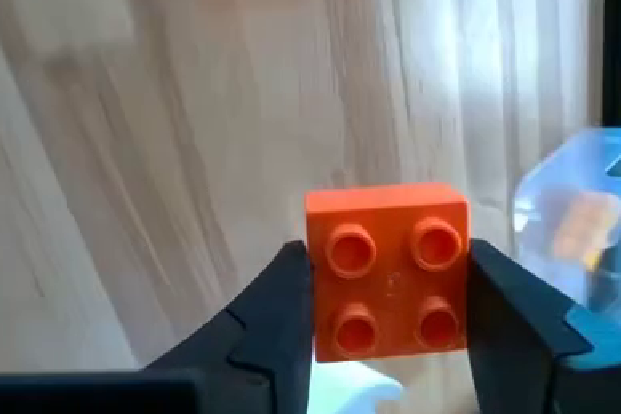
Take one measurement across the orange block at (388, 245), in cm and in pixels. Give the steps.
Real size ≈ 3.2 cm
Edge pixels: (385, 187), (396, 353)
Size in pixels = sqrt((396 - 385)^2 + (353 - 187)^2) = 166 px
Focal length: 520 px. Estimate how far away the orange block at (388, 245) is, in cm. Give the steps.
Depth = focal length * real size / size in pixels = 520 * 3.2 / 166 = 10.0 cm
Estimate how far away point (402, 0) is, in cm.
27.1
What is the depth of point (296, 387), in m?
0.076
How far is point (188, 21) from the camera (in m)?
0.201
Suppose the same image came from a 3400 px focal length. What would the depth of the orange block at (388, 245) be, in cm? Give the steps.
Depth = focal length * real size / size in pixels = 3400 * 3.2 / 166 = 65.5 cm
